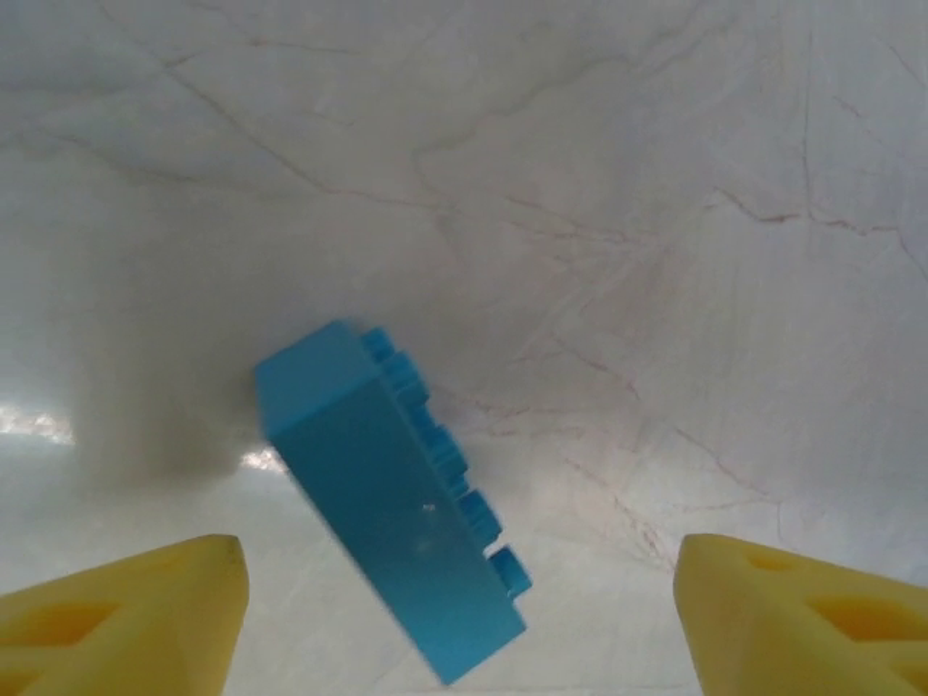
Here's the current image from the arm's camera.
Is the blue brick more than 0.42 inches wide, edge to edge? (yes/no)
Yes.
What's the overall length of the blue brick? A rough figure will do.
3 inches.
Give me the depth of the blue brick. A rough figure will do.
3 inches.
